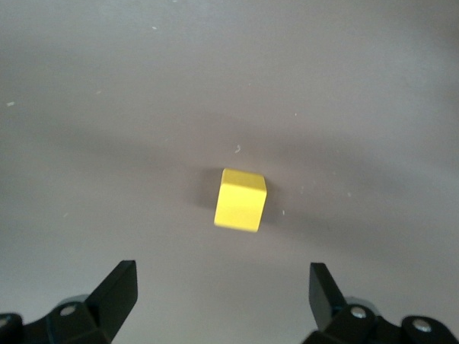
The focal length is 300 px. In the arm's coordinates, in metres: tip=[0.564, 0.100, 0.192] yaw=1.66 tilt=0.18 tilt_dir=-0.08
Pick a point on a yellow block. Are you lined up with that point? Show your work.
Yellow block: pixel (242, 195)
Going straight down, the gripper lands at: (239, 165)
Error right in the picture ≈ 0.004 m
Error up in the picture ≈ -0.017 m
Picture right, in the arm's axes = (cos(yaw), sin(yaw)) = (cos(1.66), sin(1.66)) = (-0.089, 0.996)
Picture up, in the arm's axes = (-sin(yaw), cos(yaw)) = (-0.996, -0.089)
Move = error right * picture right + error up * picture up = 0.004 * (-0.089, 0.996) + (-0.017) * (-0.996, -0.089) = (0.017, 0.005) m
New position = tip + move = (0.564, 0.100) + (0.017, 0.005) = (0.581, 0.105) m
Length of the move = sqrt(0.017^2 + 0.005^2) = 0.018 m
Lined up (within 0.02 m)? 0.018 < 0.02, so yes
